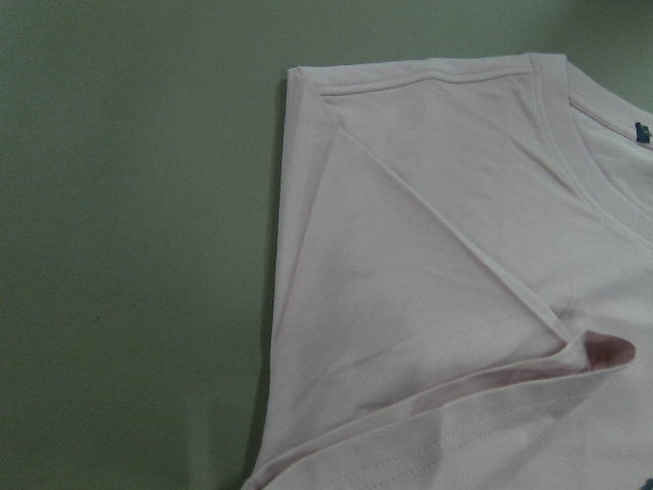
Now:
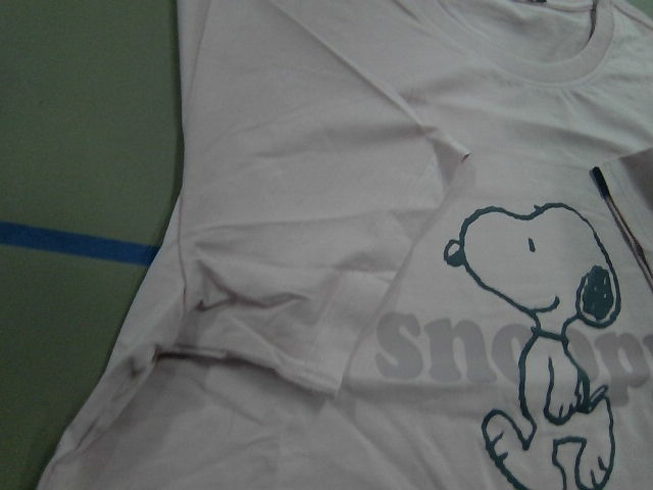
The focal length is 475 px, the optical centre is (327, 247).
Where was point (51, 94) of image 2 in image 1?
[106, 309]
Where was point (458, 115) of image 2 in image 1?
[626, 333]
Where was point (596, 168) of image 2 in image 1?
out of view
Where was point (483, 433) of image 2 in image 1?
out of view
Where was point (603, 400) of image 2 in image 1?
out of view
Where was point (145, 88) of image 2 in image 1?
[225, 298]
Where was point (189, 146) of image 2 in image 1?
[274, 387]
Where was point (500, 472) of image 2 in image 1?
out of view
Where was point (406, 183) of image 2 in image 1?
[558, 439]
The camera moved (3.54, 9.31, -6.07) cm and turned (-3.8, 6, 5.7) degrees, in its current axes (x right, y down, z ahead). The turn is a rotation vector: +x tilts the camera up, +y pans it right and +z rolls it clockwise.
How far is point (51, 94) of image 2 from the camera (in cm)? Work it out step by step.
In image 1: (106, 309)
Lens distortion: small
With the camera's turn undone = (106, 309) rotated by (3.8, -6, -5.7) degrees = (51, 305)
Parallax in y = 305 - 94 = 211 px
Pixels from centre = 305 - 247 = 58 px
Depth = (focal length * move down - pixels from centre * move ahead) / parallax = (475 * 9.31 - 58 * (-6.07)) / 211 = (4422.25 - (-352.06)) / 211 = 4774.31 / 211 = 22.6 cm
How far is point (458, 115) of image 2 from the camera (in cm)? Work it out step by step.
In image 1: (626, 333)
Lens distortion: small
With the camera's turn undone = (626, 333) rotated by (3.8, -6, -5.7) degrees = (564, 271)
Parallax in y = 271 - 115 = 156 px
Pixels from centre = 271 - 247 = 24 px
Depth = (focal length * move down - pixels from centre * move ahead) / parallax = (475 * 9.31 - 24 * (-6.07)) / 156 = (4422.25 - (-145.68)) / 156 = 4567.93 / 156 = 29.3 cm
